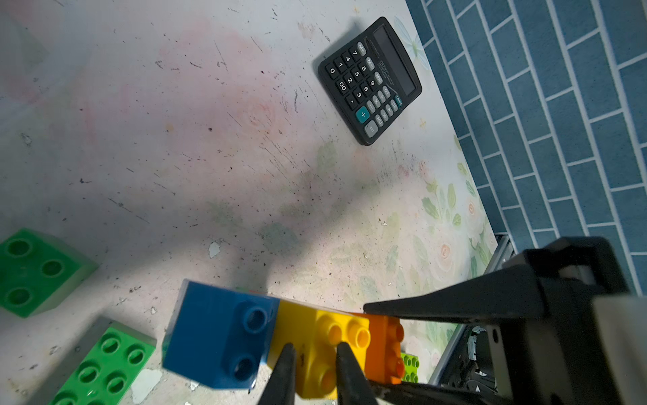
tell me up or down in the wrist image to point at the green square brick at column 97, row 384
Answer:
Down.
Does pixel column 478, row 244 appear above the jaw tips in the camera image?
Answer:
Yes.
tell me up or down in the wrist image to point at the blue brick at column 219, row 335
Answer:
Up.
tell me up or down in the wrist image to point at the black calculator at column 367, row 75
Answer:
Up.
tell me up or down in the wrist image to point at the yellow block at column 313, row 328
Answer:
Up.
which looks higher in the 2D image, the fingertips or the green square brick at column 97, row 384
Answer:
The fingertips.
